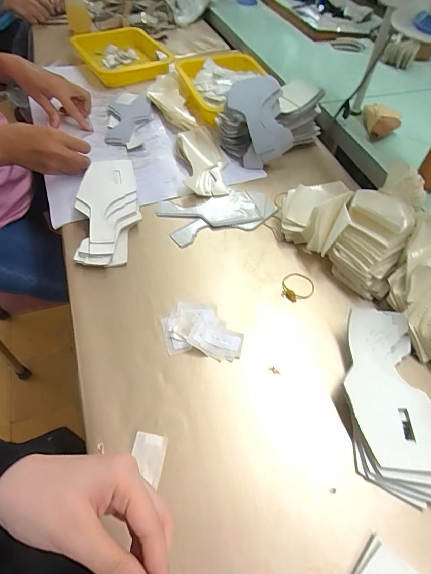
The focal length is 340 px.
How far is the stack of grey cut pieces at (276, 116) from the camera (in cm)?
65.1
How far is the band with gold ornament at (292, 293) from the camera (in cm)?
48.9
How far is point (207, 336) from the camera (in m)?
0.43
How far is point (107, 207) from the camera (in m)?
0.53
